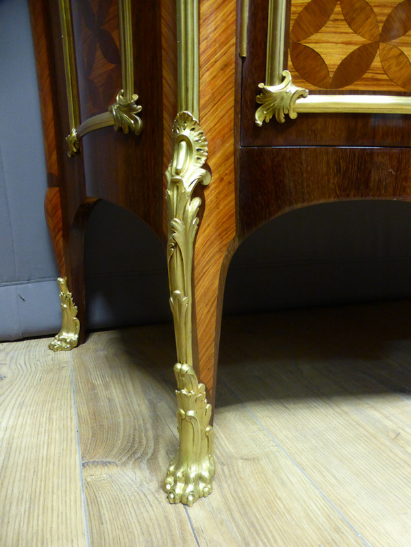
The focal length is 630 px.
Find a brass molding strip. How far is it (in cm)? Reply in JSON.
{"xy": [95, 123], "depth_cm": 64.2}
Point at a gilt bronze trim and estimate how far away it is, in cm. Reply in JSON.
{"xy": [179, 281], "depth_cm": 53.1}
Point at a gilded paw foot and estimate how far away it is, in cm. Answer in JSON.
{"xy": [190, 442], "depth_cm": 55.5}
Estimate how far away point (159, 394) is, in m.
0.723
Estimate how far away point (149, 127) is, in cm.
56.5
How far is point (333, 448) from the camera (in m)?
0.614
